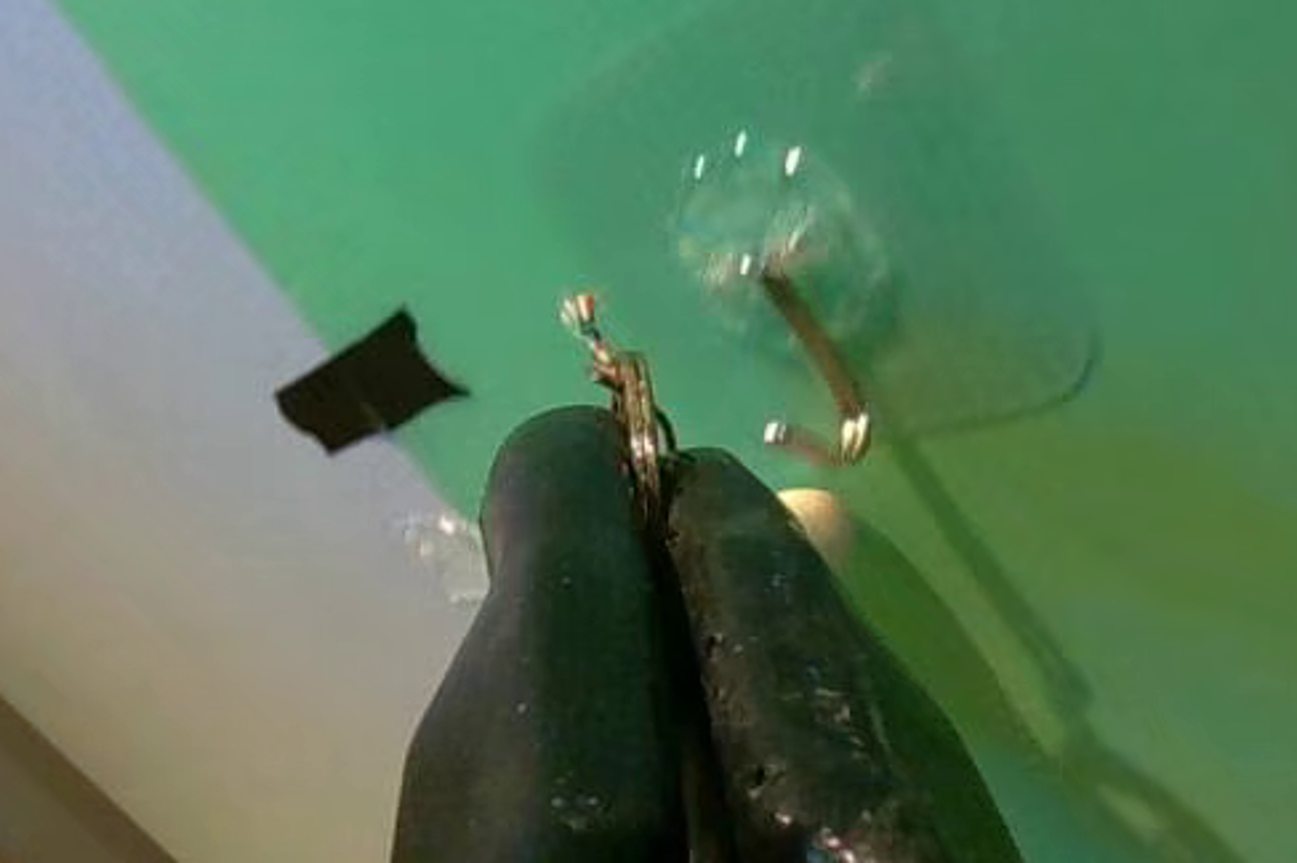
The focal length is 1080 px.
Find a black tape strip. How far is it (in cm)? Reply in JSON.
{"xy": [382, 379], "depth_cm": 22.3}
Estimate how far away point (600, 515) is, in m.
0.08
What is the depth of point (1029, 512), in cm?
13.8
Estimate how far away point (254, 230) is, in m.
0.22
